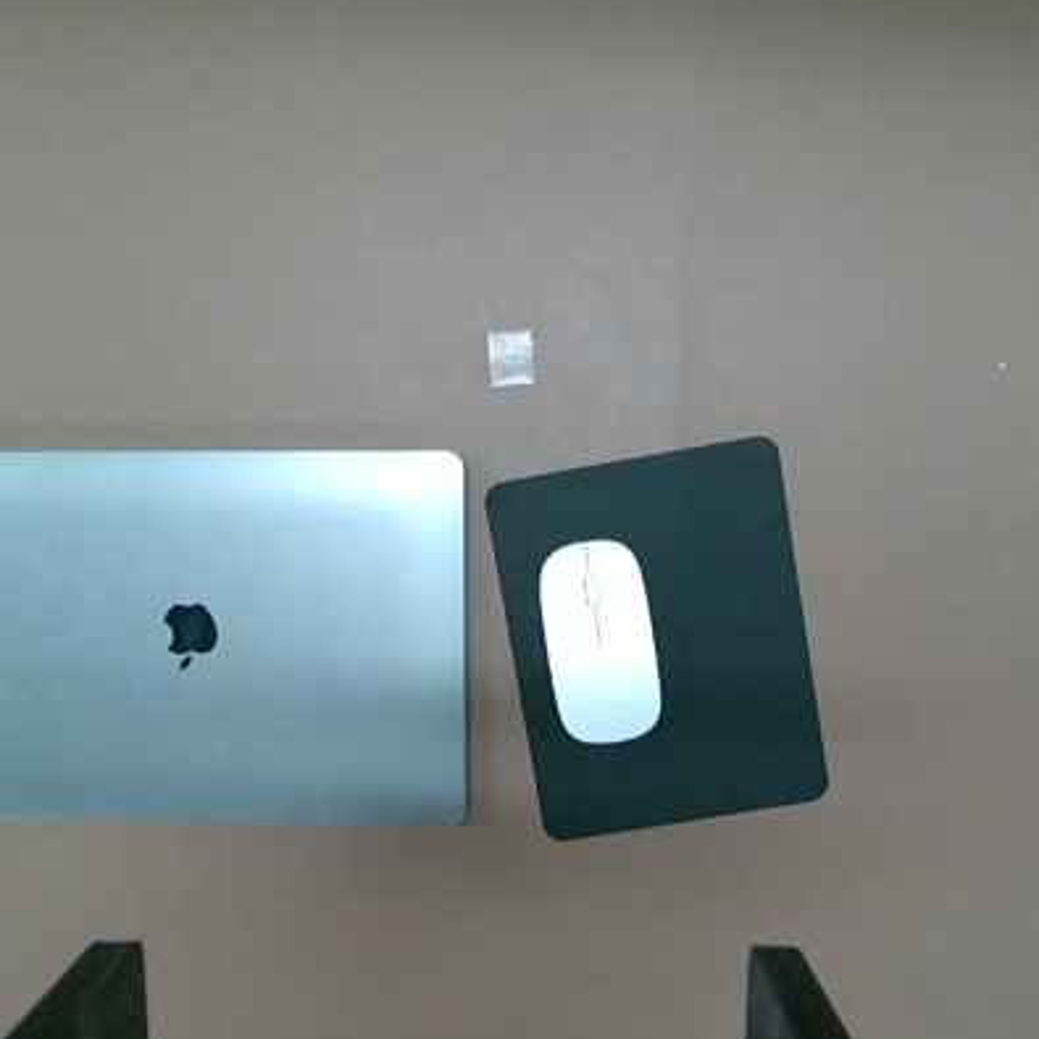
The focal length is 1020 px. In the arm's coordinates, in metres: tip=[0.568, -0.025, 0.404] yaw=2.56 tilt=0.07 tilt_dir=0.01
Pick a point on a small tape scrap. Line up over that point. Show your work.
Small tape scrap: at (508, 359)
Going straight down, the gripper lands at: (536, 604)
Offset right in the image ≈ -0.013 m
Offset up in the image ≈ 0.134 m
Image right, in the arm's axes = (cos(yaw), sin(yaw)) = (cos(2.56), sin(2.56)) = (-0.836, 0.549)
Image up, in the arm's axes = (-sin(yaw), cos(yaw)) = (-0.549, -0.836)
Move = offset right × image right + offset up × image up = -0.013 × (-0.836, 0.549) + 0.134 × (-0.549, -0.836) = (-0.063, -0.119) m
Goal = tip + move = (0.568, -0.025) + (-0.063, -0.119) = (0.505, -0.144) m
Distance to move = √((-0.063)² + (-0.119)²) = 0.135 m
Already lined up (within 0.02 m)? 0.135 ≥ 0.02, so no
